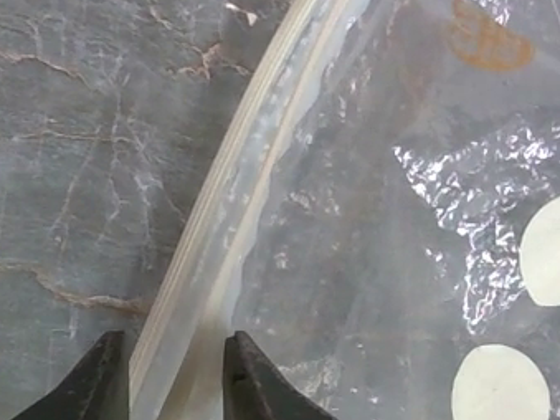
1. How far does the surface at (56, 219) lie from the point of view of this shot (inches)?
I'd say 6.8 in.
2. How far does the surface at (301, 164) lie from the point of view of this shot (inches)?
I'd say 7.4 in.
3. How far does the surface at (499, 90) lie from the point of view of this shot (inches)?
I'd say 7.6 in.
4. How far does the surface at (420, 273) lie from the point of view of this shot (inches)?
I'd say 7.4 in.
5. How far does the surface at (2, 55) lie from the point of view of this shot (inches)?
I'd say 6.8 in.
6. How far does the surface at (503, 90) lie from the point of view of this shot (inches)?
I'd say 7.6 in.
